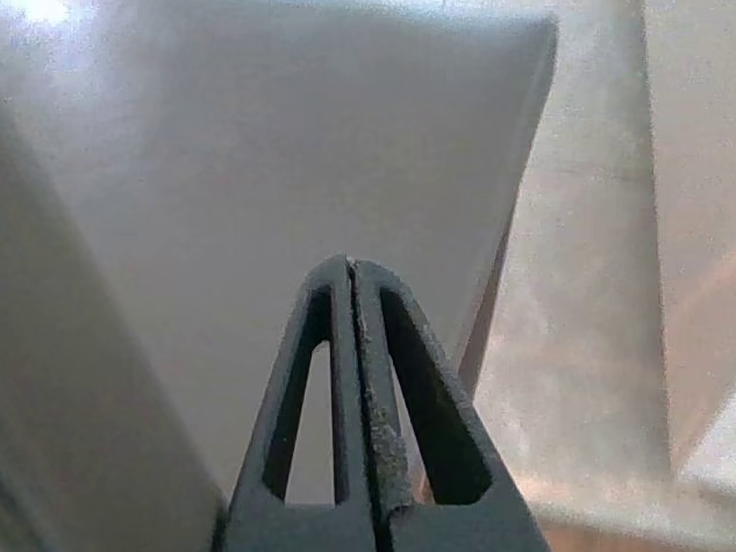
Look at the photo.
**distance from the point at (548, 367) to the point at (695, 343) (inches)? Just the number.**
8.4

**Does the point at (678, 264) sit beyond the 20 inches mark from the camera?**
Yes.

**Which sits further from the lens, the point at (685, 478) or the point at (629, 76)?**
point at (629, 76)

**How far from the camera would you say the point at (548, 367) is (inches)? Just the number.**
37.8

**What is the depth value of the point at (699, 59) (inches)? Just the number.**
38.5

